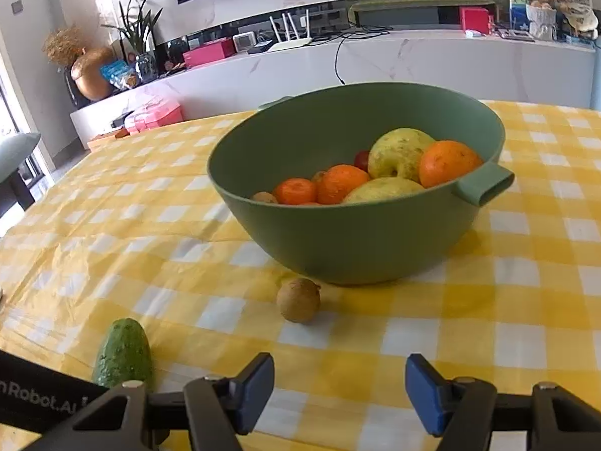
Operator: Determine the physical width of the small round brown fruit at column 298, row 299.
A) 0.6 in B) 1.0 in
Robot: B) 1.0 in
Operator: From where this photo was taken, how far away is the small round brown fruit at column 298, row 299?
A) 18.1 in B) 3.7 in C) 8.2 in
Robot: C) 8.2 in
